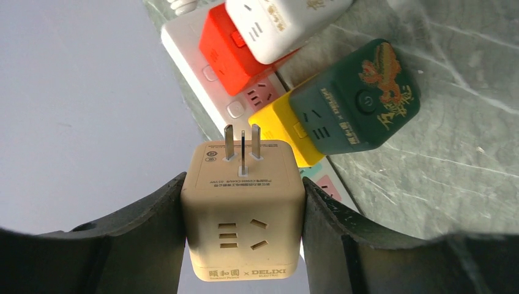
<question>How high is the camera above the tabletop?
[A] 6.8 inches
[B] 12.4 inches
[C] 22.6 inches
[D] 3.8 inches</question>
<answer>A</answer>
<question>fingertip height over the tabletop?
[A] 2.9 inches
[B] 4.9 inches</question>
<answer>B</answer>
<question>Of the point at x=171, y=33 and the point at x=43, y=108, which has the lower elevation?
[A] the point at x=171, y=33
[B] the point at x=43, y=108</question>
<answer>A</answer>
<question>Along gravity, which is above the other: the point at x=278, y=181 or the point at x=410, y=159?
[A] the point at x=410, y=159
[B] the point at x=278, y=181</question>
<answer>B</answer>
